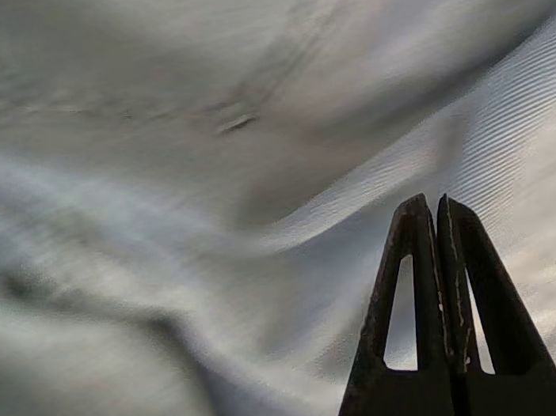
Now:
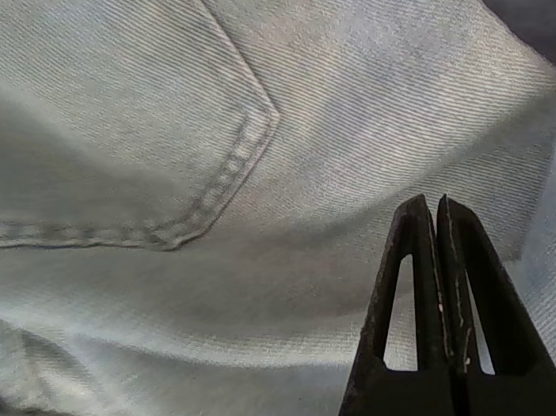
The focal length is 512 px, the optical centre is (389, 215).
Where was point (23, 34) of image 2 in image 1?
out of view
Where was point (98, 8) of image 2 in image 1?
out of view
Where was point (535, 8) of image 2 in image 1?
out of view
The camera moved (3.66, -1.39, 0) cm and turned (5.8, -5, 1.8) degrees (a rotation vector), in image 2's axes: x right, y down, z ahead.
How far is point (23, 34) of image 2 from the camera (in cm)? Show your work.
Same point in image 1: out of view, so can't triangulate
Depth by eye ≈ 15.6 cm
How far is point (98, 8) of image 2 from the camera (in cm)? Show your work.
Same point in image 1: out of view, so can't triangulate
Depth by eye ≈ 15.2 cm
